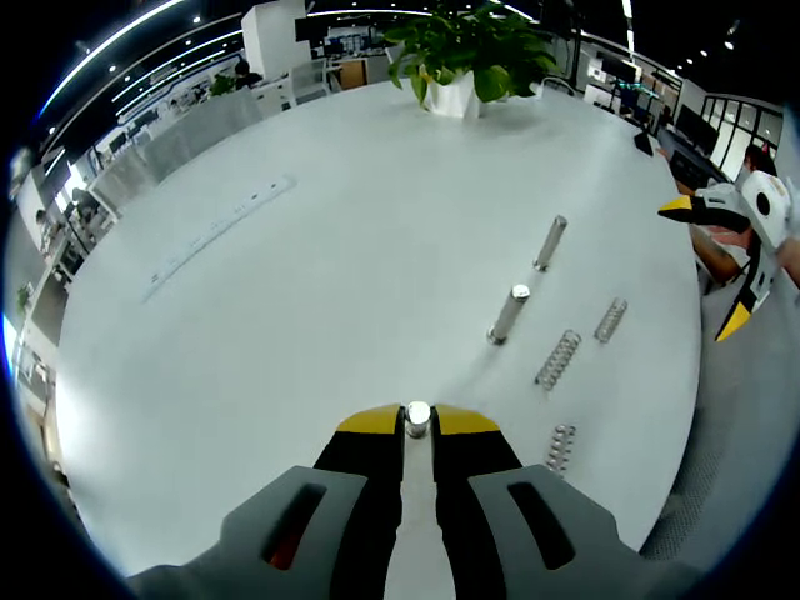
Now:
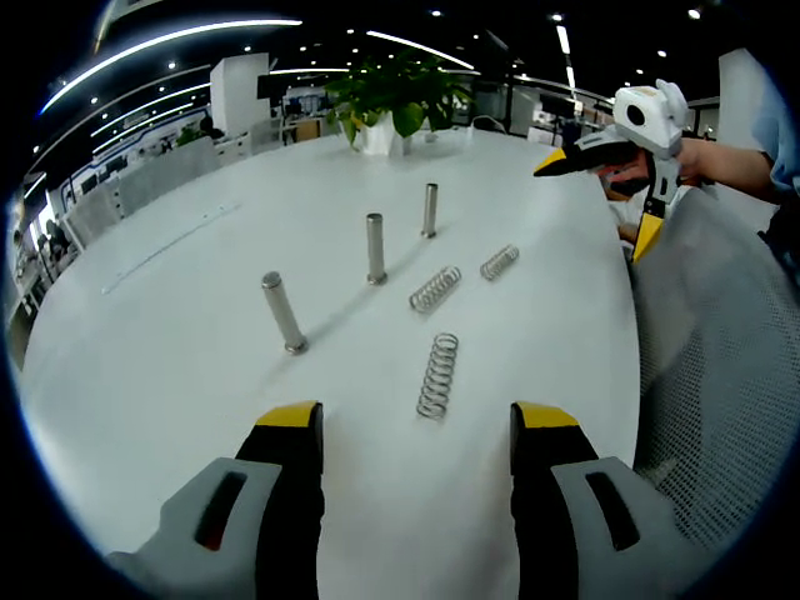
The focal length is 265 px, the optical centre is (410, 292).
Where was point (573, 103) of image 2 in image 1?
[633, 67]
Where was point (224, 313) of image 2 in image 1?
[314, 371]
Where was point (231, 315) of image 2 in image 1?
[326, 376]
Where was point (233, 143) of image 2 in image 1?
[272, 86]
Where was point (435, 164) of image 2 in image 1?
[515, 135]
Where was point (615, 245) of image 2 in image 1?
[694, 285]
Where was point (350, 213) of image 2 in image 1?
[445, 215]
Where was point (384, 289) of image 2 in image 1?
[504, 353]
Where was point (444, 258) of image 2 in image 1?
[559, 306]
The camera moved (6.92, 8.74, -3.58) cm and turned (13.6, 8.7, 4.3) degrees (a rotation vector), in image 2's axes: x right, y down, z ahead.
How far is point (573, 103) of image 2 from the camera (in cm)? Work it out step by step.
Same point in image 1: (633, 67)
Lens distortion: too large to triangulate
Depth ≈ 352.1 cm
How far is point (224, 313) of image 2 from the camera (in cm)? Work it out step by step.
Same point in image 1: (314, 371)
Lens distortion: too large to triangulate
Depth ≈ 18.6 cm
